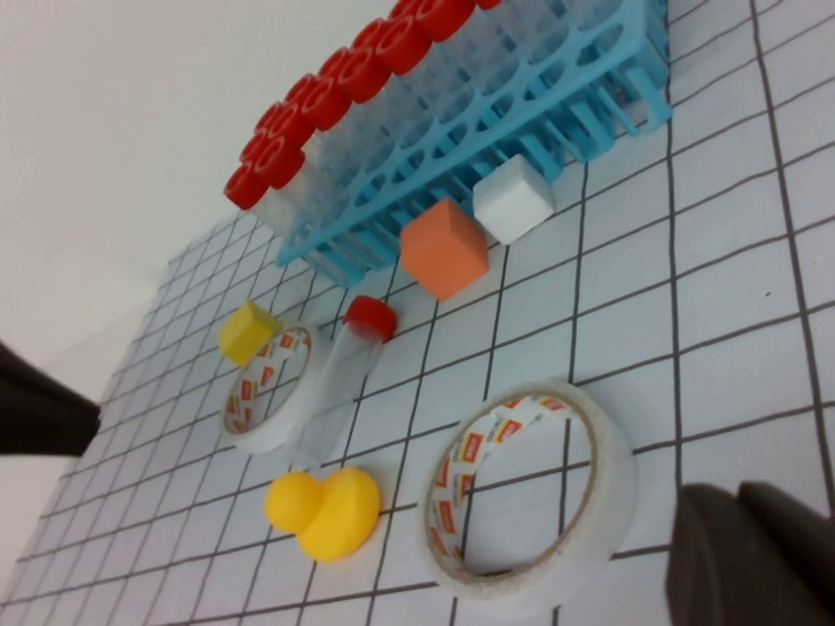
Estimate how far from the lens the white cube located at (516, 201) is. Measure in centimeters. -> Approximately 40.7 cm.
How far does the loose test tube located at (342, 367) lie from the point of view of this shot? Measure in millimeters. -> Roughly 467 mm from the viewpoint.
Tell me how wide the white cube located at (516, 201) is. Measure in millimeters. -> About 43 mm.
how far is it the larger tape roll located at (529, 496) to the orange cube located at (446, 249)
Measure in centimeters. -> About 14.9 cm apart.
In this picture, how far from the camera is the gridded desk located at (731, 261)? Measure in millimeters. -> I'd say 316 mm.
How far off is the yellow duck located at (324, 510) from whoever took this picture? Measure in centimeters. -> 36.6 cm, roughly.
